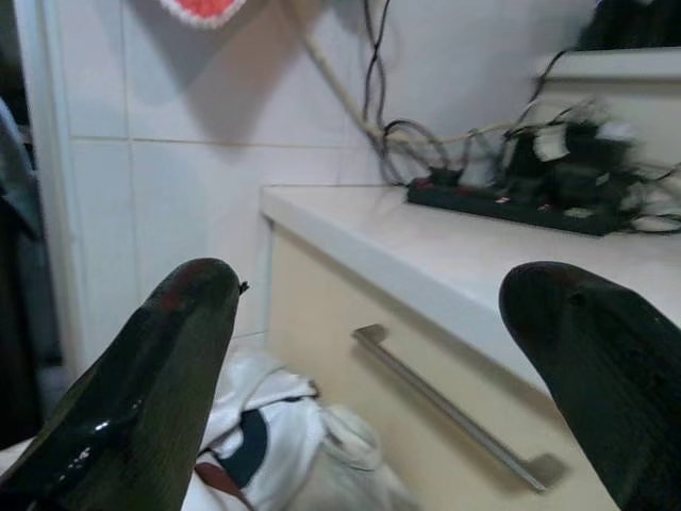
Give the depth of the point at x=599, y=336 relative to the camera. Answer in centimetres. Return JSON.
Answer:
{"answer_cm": 7.1}
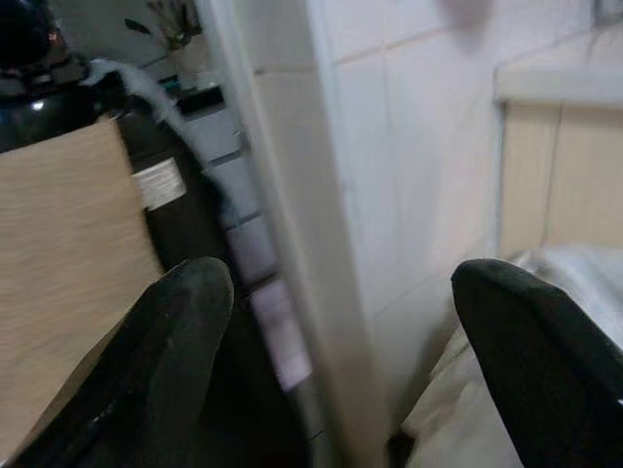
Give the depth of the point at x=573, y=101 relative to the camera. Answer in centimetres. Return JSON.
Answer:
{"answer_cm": 39.3}
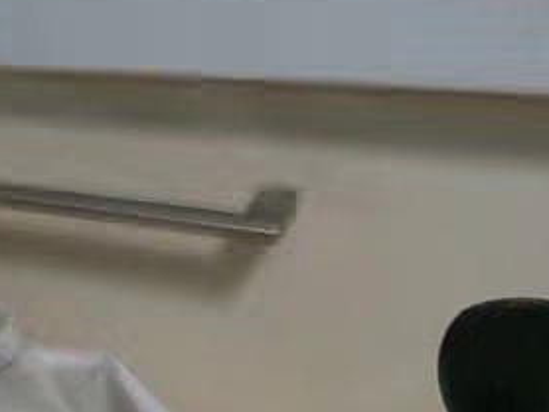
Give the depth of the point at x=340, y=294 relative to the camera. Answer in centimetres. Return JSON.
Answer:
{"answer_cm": 32.4}
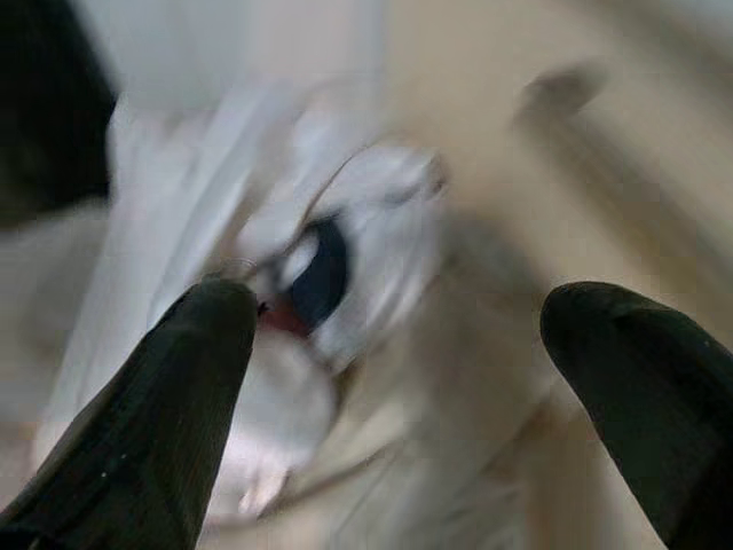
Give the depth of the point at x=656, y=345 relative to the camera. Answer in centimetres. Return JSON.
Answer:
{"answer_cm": 7.0}
